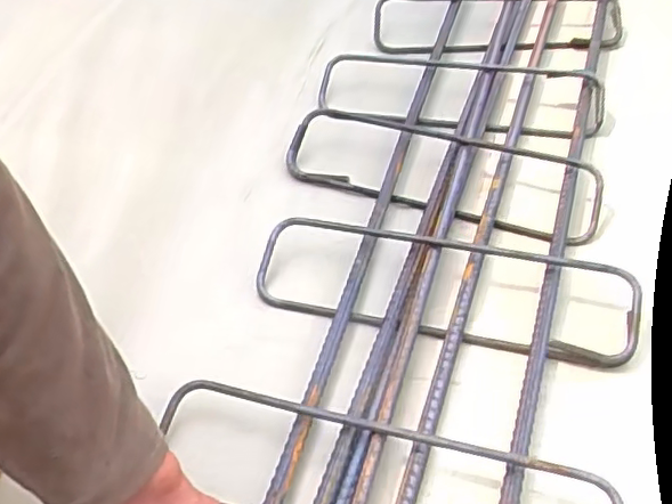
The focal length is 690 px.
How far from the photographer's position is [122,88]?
0.937 metres

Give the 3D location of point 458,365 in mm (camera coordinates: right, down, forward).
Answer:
(94, 88, 535)

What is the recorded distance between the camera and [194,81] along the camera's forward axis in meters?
0.905

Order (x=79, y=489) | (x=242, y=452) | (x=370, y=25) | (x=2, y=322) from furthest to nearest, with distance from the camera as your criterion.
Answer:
(x=370, y=25) → (x=242, y=452) → (x=79, y=489) → (x=2, y=322)

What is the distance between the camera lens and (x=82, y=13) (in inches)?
40.06

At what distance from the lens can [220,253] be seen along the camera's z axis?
60.1cm

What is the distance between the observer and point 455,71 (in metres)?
0.809

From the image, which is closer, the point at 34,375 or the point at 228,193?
the point at 34,375

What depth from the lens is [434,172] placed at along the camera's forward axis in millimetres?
684

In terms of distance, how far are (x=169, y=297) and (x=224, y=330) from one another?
0.060 m

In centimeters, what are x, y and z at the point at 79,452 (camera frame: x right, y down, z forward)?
(-11.1, 8.7, 29.9)

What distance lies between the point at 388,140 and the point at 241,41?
312 millimetres

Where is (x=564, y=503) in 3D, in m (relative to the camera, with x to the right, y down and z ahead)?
(0.148, 0.163, 0.449)

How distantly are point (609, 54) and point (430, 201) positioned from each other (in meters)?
0.371

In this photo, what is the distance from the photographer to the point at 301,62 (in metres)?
0.822

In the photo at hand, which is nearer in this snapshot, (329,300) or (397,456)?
(397,456)

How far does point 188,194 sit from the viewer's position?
644 mm

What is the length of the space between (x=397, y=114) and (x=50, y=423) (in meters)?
0.556

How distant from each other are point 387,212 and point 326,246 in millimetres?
76

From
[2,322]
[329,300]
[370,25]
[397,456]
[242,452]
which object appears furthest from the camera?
[370,25]

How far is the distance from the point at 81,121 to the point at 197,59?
0.188 m

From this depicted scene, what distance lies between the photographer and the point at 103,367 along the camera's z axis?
0.298 meters

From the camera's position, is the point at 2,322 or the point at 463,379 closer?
the point at 2,322
